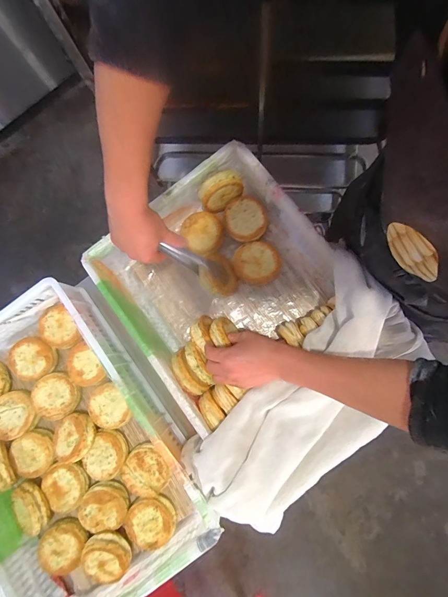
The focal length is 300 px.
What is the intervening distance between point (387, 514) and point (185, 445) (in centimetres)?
133.7

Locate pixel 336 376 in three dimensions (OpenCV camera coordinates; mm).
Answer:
(158, 109, 426)

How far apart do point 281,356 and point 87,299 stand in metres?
0.49

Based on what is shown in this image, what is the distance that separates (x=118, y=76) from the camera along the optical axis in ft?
1.05

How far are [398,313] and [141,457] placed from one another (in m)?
0.58

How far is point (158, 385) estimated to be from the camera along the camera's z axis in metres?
0.73

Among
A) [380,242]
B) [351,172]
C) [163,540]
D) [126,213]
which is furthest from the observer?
[351,172]

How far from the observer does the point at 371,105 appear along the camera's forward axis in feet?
1.96

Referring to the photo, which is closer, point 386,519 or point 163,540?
point 163,540

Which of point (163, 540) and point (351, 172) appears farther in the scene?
point (351, 172)

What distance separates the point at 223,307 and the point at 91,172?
1.58 meters

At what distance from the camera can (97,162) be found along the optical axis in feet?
5.95

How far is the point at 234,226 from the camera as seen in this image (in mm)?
676

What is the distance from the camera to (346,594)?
1.38 m

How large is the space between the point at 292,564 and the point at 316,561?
11.2cm

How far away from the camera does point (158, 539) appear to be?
614mm

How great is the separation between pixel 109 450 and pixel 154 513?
15.7 centimetres

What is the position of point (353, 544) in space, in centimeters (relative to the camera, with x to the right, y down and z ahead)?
(60.4, 114.6, 141.4)

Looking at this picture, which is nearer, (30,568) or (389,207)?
(389,207)

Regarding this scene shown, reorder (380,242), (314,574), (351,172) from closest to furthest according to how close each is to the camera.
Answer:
(380,242) < (351,172) < (314,574)

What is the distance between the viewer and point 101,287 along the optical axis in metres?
0.60

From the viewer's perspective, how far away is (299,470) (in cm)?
53.0

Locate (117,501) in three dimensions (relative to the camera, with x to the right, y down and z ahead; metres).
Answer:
(-0.221, 0.423, 0.634)
